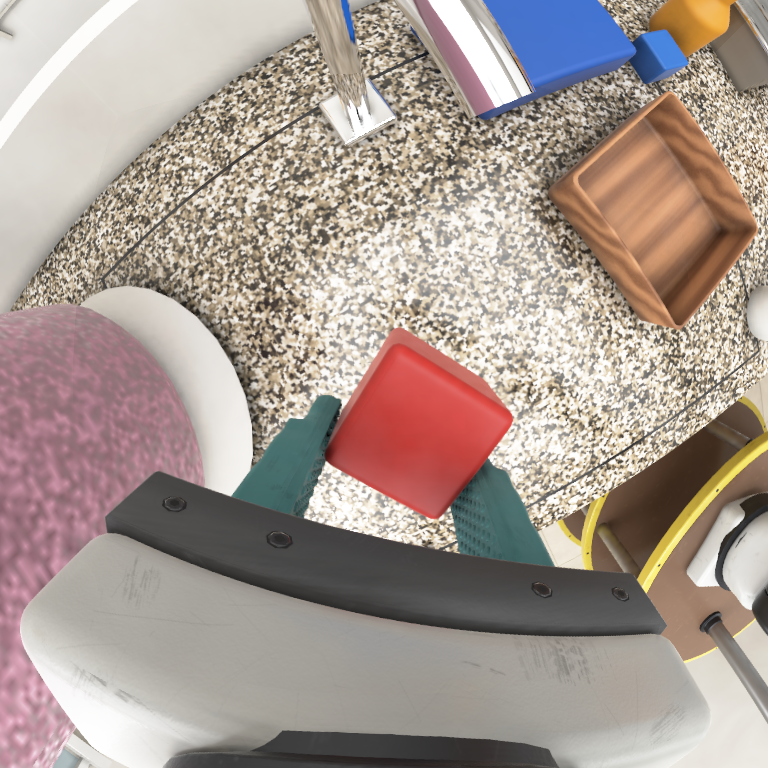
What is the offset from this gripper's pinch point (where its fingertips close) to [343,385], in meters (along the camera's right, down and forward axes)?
(-0.046, -0.023, 0.222)

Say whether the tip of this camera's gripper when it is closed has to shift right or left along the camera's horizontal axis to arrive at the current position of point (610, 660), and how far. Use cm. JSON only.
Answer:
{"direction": "right", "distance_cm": 3.3}

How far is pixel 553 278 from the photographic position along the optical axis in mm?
367

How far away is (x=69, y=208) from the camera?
0.333 meters

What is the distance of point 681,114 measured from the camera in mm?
254

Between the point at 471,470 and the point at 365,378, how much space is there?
2.03 inches

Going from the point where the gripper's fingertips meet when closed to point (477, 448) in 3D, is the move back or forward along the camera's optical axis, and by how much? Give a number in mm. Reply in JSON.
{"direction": "back", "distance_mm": 54}

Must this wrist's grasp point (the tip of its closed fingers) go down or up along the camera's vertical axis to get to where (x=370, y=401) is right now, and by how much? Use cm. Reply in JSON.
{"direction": "up", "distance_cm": 1.9}

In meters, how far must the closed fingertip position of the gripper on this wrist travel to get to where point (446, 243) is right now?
0.248

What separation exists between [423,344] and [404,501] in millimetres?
61

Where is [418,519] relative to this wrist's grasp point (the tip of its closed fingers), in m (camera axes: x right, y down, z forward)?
(0.036, 0.134, 0.261)

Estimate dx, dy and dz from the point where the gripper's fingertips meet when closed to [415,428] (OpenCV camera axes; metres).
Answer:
(0.006, -0.010, -0.055)

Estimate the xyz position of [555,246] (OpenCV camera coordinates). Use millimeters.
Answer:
(173, -139, 358)

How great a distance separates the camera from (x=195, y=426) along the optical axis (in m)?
0.332

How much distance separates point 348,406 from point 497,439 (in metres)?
0.057

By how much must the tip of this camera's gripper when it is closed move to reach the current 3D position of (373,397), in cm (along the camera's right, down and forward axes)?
(-0.8, -2.0, -5.7)

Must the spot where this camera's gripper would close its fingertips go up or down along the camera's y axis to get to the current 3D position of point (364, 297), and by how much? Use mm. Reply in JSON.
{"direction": "up", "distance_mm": 110}

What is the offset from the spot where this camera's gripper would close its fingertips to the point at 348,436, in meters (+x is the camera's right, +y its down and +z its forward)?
(-0.017, -0.007, -0.053)

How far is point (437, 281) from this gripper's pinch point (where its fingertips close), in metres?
0.232

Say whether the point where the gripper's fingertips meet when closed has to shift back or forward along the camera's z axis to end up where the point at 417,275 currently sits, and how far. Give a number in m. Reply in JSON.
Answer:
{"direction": "forward", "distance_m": 0.190}
